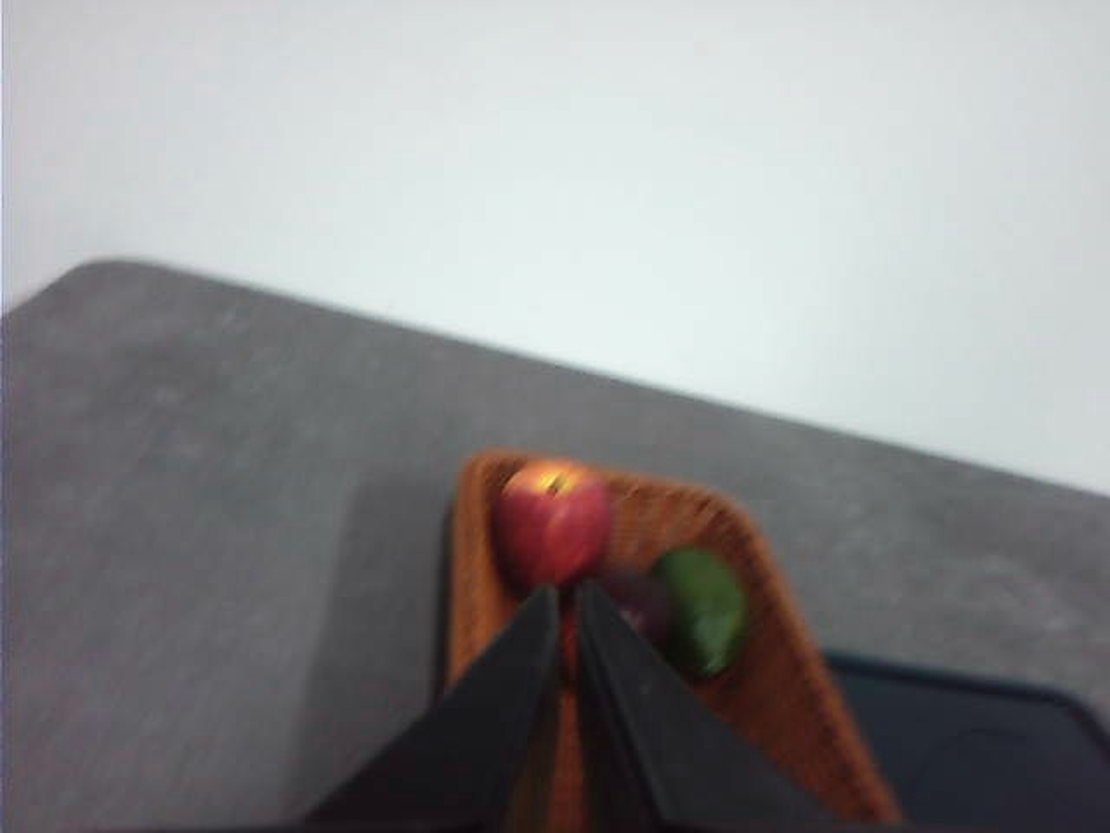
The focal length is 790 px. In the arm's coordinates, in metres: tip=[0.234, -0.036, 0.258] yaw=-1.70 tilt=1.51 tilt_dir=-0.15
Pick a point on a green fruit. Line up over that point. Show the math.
Green fruit: at (705, 613)
Where the gripper would land: below the image
Offset right in the image ≈ 0.122 m
Offset up in the image ≈ 0.244 m
Image right, in the arm's axes = (cos(yaw), sin(yaw)) = (cos(-1.70), sin(-1.70)) = (-0.129, -0.992)
Image up, in the arm's axes = (-sin(yaw), cos(yaw)) = (0.992, -0.129)
Move = offset right × image right + offset up × image up = 0.122 × (-0.129, -0.992) + 0.244 × (0.992, -0.129) = (0.226, -0.152) m
New position = tip + move = (0.234, -0.036) + (0.226, -0.152) = (0.460, -0.188) m
Distance to move = √(0.226² + (-0.152)²) = 0.272 m
Lined up before moving (within 0.02 m)? 0.272 ≥ 0.02, so no
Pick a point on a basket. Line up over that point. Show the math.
Basket: at (763, 693)
Where the gripper would land: below the image
Offset right in the image ≈ 0.160 m
Offset up in the image ≈ 0.221 m
Image right, in the arm's axes = (cos(yaw), sin(yaw)) = (cos(-1.70), sin(-1.70)) = (-0.129, -0.992)
Image up, in the arm's axes = (-sin(yaw), cos(yaw)) = (0.992, -0.129)
Move = offset right × image right + offset up × image up = 0.160 × (-0.129, -0.992) + 0.221 × (0.992, -0.129) = (0.199, -0.187) m
New position = tip + move = (0.234, -0.036) + (0.199, -0.187) = (0.433, -0.223) m
Distance to move = √(0.199² + (-0.187)²) = 0.273 m
Lined up before moving (within 0.02 m)? 0.273 ≥ 0.02, so no
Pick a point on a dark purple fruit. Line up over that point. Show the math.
Dark purple fruit: at (642, 604)
Where the gripper would land: below the image
Offset right in the image ≈ 0.082 m
Offset up in the image ≈ 0.225 m
Image right, in the arm's axes = (cos(yaw), sin(yaw)) = (cos(-1.70), sin(-1.70)) = (-0.129, -0.992)
Image up, in the arm's axes = (-sin(yaw), cos(yaw)) = (0.992, -0.129)
Move = offset right × image right + offset up × image up = 0.082 × (-0.129, -0.992) + 0.225 × (0.992, -0.129) = (0.213, -0.110) m
New position = tip + move = (0.234, -0.036) + (0.213, -0.110) = (0.447, -0.146) m
Distance to move = √(0.213² + (-0.110)²) = 0.240 m
Lined up before moving (within 0.02 m)? 0.240 ≥ 0.02, so no
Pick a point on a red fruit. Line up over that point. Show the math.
Red fruit: at (552, 519)
Where the gripper would land: below the image
Offset right in the image ≈ 0.032 m
Offset up in the image ≈ 0.268 m
Image right, in the arm's axes = (cos(yaw), sin(yaw)) = (cos(-1.70), sin(-1.70)) = (-0.129, -0.992)
Image up, in the arm's axes = (-sin(yaw), cos(yaw)) = (0.992, -0.129)
Move = offset right × image right + offset up × image up = 0.032 × (-0.129, -0.992) + 0.268 × (0.992, -0.129) = (0.262, -0.066) m
New position = tip + move = (0.234, -0.036) + (0.262, -0.066) = (0.496, -0.102) m
Distance to move = √(0.262² + (-0.066)²) = 0.270 m
Lined up before moving (within 0.02 m)? 0.270 ≥ 0.02, so no
